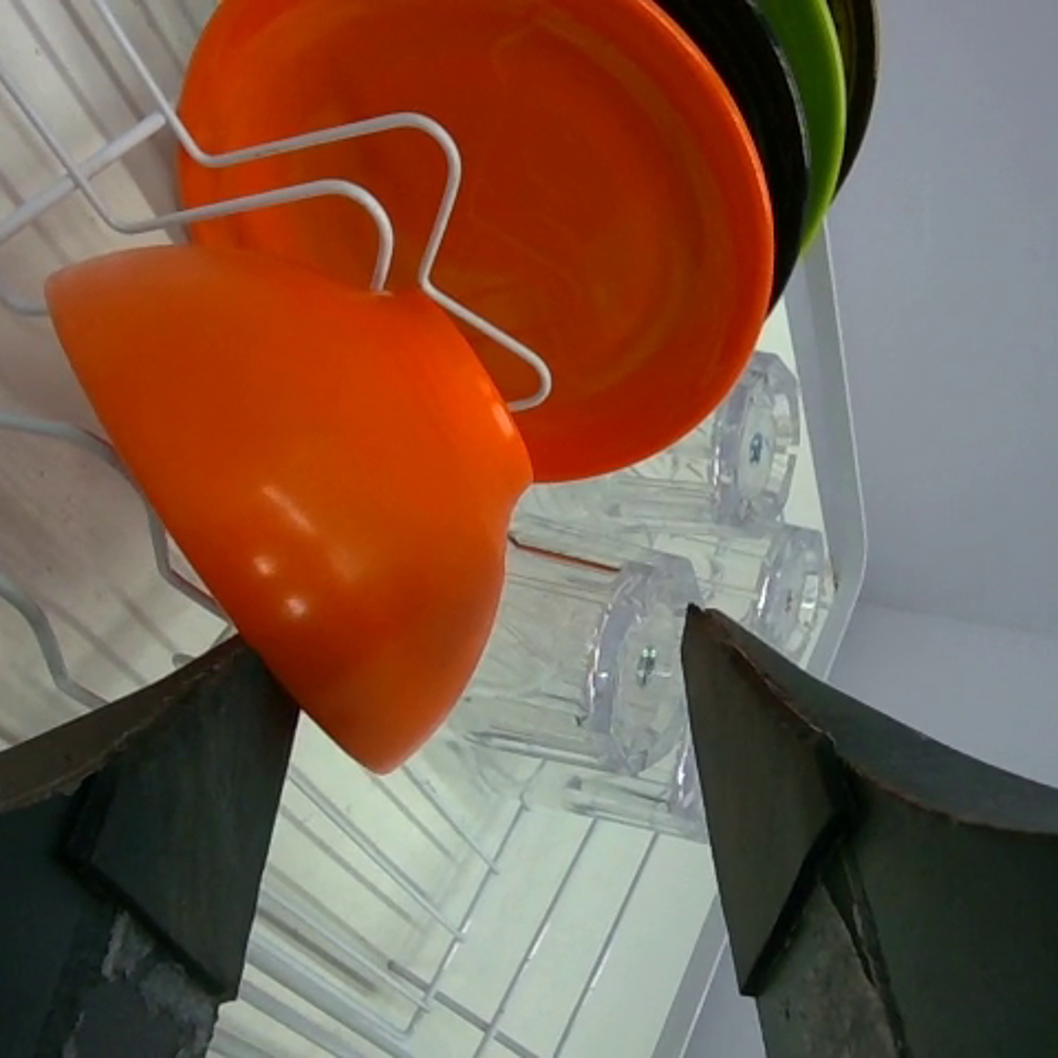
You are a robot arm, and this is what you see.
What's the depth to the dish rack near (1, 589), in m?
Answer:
Around 0.203 m
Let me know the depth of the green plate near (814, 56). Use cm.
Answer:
Around 19.9 cm
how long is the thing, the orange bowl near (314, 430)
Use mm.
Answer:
Around 74 mm
